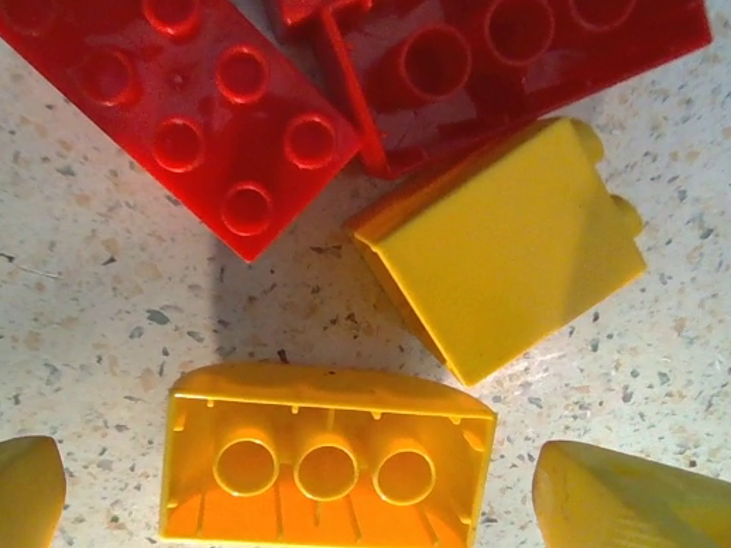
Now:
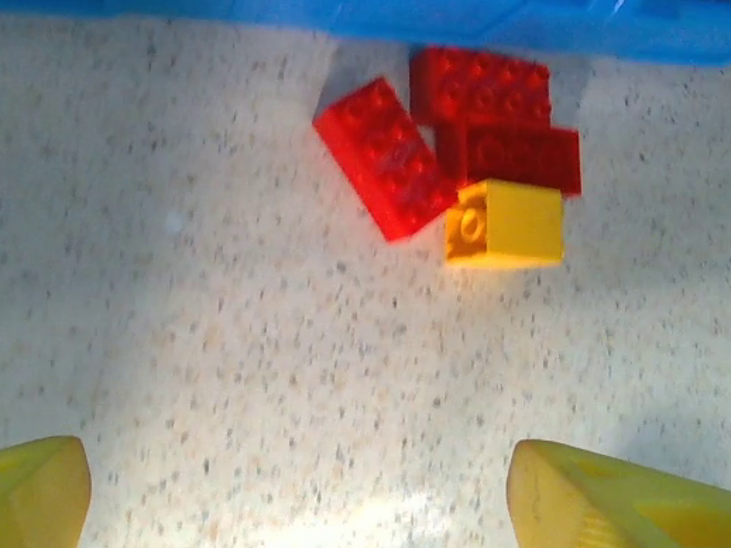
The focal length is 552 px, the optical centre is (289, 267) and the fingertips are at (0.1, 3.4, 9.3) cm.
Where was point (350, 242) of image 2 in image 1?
[165, 264]
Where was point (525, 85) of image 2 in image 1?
out of view
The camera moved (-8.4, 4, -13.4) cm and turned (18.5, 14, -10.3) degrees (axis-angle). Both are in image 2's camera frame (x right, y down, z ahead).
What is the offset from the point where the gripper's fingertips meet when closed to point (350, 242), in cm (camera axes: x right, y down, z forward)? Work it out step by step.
In image 1: (165, 264)
Lens distortion: small
Without the rotation = (165, 264) rotated by (-18.5, -14, 10.3) degrees = (-13, 417)
Shift in x = -13 − 350 = -363 px
Pixels from centre = -13 − 289 = -302 px
Depth = (focal length × move right − pixels from centre × move ahead) / shift = (552 × (-8.4) − (-302) × (-13.4)) / (-363) = (-4636.8 − 4046.8) / (-363) = -8683.6 / (-363) = 23.9 cm
Right of the camera = (x − centre x) × depth / focal length = (350 − 289) × 23.9 / 552 = 2.6 cm
Down from the camera = (y − centre y) × depth / focal length = (242 − 267) × 23.9 / 552 = -1.1 cm
From the fingertips = (right, down, depth) − fingertips = (2.6, -1.1, 23.9) − (0.1, 3.4, 9.3) = (2.5, -4.5, 14.6) cm
Is that point where the fingertips would close? no
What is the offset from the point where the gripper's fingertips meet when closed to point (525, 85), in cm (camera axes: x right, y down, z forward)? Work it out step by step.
In image 1: out of view, so can't triangulate
Estimated depth ≈ 25.1 cm
Right of the camera ≈ 10.9 cm
Down from the camera ≈ -8.4 cm
From the fingertips = (right, down, depth) − fingertips = (10.9, -8.4, 25.1) − (0.1, 3.4, 9.3) = (10.8, -11.8, 15.8) cm
Is that point where the fingertips would close? no
